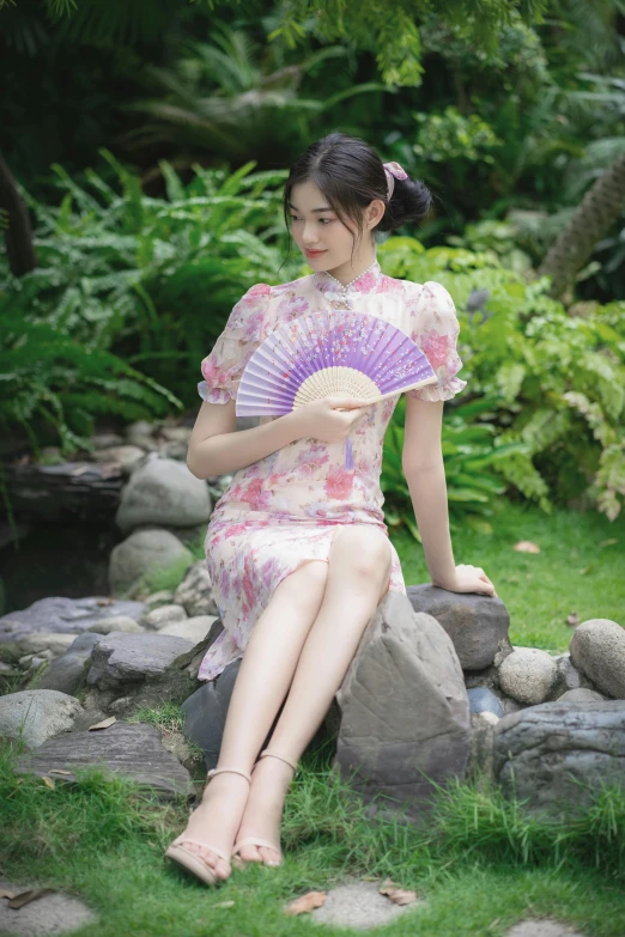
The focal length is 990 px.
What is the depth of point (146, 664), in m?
3.029
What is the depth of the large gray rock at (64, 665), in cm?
327.9
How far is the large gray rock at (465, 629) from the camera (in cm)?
294.9
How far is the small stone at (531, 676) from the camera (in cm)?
293.8
